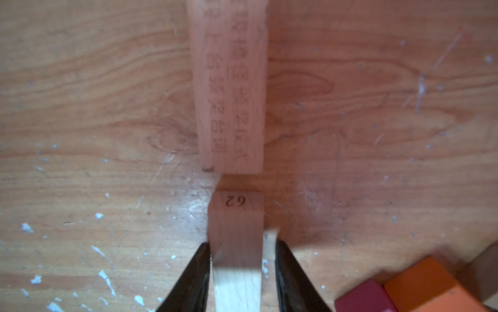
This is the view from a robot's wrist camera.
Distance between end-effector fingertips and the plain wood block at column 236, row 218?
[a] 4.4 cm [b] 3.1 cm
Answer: b
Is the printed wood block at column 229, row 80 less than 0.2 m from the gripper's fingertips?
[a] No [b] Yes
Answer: b
